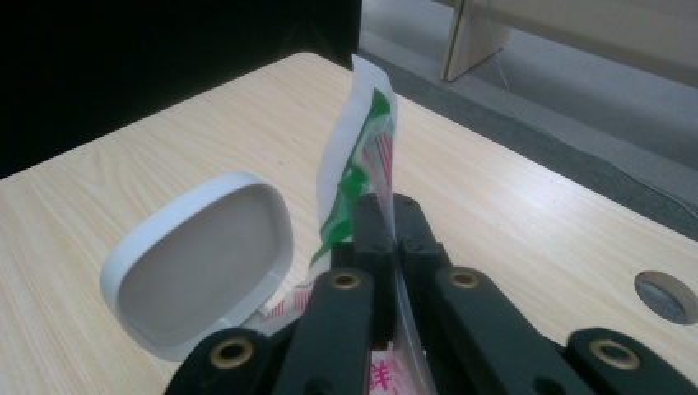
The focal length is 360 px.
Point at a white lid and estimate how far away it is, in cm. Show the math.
Position in the image: (201, 264)
Opposite edges: (117, 320), (287, 210)
Size in pixels = √((287 - 117)² + (320 - 210)²) = 202 px
Actual size ≈ 7.5 cm
Depth = focal length × actual size / size in pixels = 360 × 7.5 / 202 = 13.4 cm
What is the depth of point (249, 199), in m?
0.14
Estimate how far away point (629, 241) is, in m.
0.34
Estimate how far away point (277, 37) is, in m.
0.89
